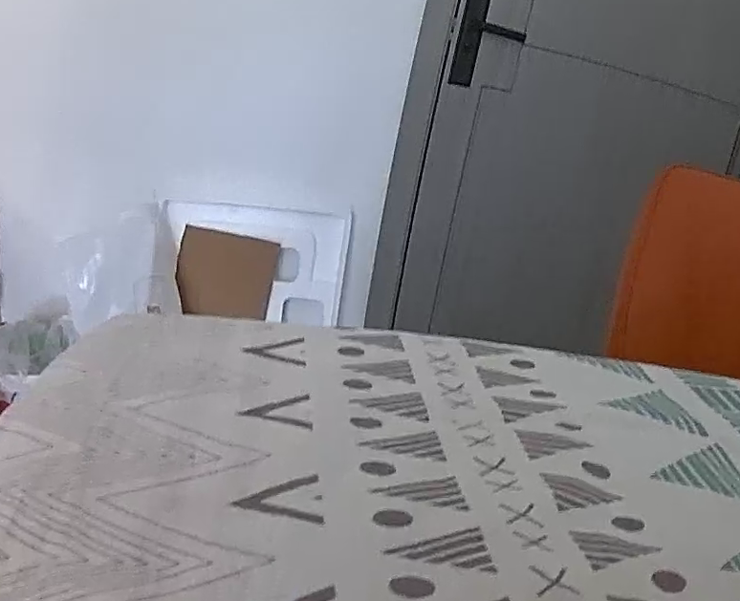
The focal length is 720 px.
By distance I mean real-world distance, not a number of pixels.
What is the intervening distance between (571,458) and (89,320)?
54.42 inches

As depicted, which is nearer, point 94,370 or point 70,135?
point 94,370

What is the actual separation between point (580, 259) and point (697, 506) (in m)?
1.467

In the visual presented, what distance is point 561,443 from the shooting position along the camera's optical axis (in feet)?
1.310

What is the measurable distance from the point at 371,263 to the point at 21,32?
1.088 metres

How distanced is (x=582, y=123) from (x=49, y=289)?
4.560 ft

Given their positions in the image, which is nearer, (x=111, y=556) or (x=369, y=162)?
(x=111, y=556)

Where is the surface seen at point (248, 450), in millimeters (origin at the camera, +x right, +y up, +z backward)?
(-64, -75, -357)

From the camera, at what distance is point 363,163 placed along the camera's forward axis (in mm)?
1681

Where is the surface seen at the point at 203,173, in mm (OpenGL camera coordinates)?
(-405, 313, -1671)

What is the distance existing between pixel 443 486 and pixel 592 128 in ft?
4.911

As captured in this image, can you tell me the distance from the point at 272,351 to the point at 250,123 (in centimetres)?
127.0

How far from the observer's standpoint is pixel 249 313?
1.702 m

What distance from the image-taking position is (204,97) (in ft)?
5.290

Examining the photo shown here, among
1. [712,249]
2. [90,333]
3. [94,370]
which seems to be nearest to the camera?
[94,370]

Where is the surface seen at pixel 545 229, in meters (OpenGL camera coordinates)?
(0.429, 0.183, -1.738)

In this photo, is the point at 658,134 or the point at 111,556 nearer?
the point at 111,556

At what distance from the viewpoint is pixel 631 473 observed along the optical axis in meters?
0.378

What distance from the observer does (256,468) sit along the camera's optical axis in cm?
34.3

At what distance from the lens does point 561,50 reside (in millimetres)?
1596

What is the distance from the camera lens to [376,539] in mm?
297

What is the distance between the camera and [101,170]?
1650mm

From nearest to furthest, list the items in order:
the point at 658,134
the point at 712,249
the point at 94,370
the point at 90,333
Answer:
1. the point at 94,370
2. the point at 90,333
3. the point at 712,249
4. the point at 658,134
